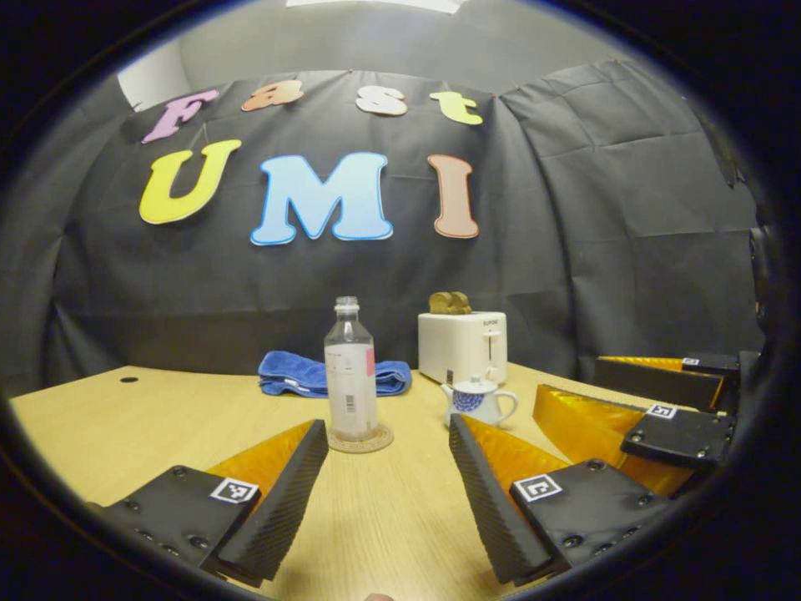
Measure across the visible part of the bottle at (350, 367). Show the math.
Actual size ≈ 6.8 cm
Edge pixels: (325, 370), (375, 366)
Apparent size = √((375 − 325)² + (370 − 366)²) = 50 px
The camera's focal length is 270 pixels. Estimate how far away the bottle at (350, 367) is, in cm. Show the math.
Depth = focal length × actual size / apparent size = 270 × 6.8 / 50 = 36.7 cm
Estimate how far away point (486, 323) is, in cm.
52.5
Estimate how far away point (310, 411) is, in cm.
47.8
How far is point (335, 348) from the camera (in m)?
0.341
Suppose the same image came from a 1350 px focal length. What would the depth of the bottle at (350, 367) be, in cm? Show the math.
Depth = focal length × actual size / apparent size = 1350 × 6.8 / 50 = 183.6 cm
